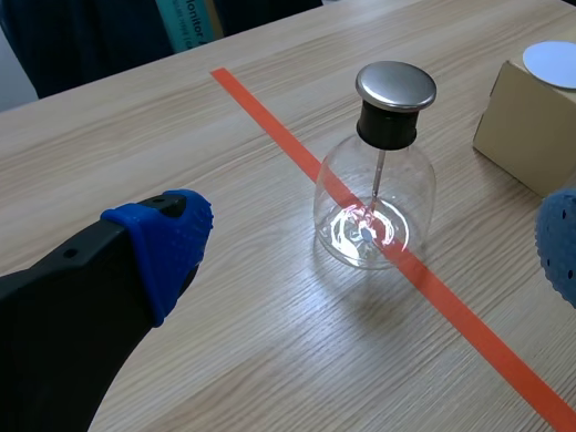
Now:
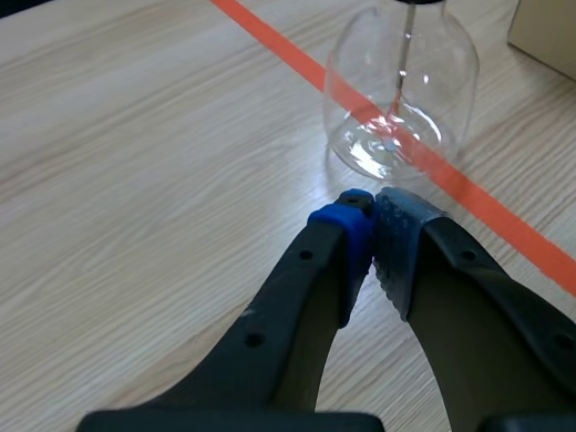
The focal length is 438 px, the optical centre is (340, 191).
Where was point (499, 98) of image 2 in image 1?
[461, 197]
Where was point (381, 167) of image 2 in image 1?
[358, 256]
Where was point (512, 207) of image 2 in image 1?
[461, 296]
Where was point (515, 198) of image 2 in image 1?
[464, 288]
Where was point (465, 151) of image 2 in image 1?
[428, 244]
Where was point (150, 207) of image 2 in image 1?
hidden
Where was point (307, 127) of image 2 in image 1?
[300, 215]
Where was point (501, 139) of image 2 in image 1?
[458, 234]
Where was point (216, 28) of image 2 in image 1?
[230, 117]
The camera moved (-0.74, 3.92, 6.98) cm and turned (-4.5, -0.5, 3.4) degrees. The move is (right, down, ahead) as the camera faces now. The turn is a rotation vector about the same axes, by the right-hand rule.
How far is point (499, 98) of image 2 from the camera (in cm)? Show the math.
Match in image 1: (461, 197)
Lens distortion: small
Without the rotation = (461, 197) rotated by (4.5, 0.5, -3.4) degrees = (465, 155)
Parallax in y = 155 - 98 = 57 px
Pixels from centre = 155 - 191 = -36 px
Depth = (focal length × move down - pixels from centre × move ahead) / parallax = (438 × 3.92 - (-36) × 6.98) / 57 = (1716.96 - (-251.28)) / 57 = 1968.24 / 57 = 34.5 cm
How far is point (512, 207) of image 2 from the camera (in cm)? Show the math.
Match in image 1: (461, 296)
Lens distortion: small
Without the rotation = (461, 296) rotated by (4.5, 0.5, -3.4) degrees = (468, 253)
Parallax in y = 253 - 207 = 46 px
Pixels from centre = 253 - 191 = 62 px
Depth = (focal length × move down - pixels from centre × move ahead) / parallax = (438 × 3.92 - 62 × 6.98) / 46 = (1716.96 - 432.76) / 46 = 1284.2 / 46 = 27.9 cm
